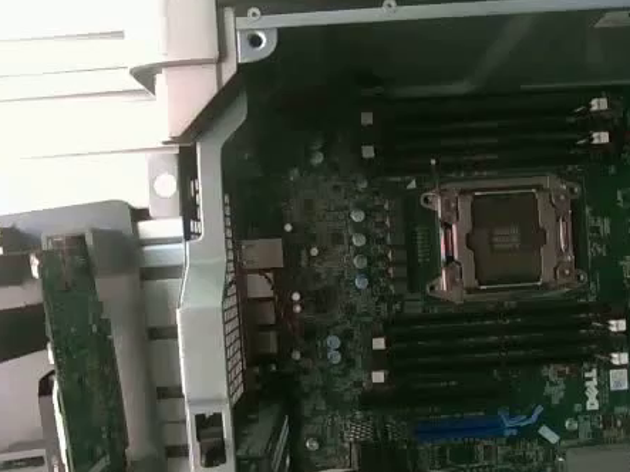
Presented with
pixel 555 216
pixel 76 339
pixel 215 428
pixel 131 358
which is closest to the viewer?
pixel 215 428

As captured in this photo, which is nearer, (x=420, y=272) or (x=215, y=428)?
(x=215, y=428)

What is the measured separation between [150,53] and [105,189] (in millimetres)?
188

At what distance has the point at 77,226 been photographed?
376mm

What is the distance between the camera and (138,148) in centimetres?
38.1

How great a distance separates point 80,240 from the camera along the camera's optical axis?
1.091 ft

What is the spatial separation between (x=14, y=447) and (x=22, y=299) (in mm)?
94

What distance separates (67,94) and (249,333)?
0.669ft

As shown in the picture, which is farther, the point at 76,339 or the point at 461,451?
the point at 461,451

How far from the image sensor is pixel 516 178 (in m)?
0.347

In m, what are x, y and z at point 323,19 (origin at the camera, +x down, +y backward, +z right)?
(-0.080, -0.208, 0.003)

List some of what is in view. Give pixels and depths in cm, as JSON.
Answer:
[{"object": "open processor socket", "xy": [505, 238], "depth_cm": 34.6}, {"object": "motherboard", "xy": [323, 259], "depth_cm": 35.4}]

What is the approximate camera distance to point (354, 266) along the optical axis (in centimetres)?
35.3

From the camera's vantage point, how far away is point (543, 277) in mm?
342

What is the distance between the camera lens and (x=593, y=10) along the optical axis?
23.1 cm

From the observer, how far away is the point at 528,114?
1.142 ft

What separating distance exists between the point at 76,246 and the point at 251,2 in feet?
0.615

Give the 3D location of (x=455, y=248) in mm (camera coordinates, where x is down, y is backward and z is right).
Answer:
(8, -346, 88)
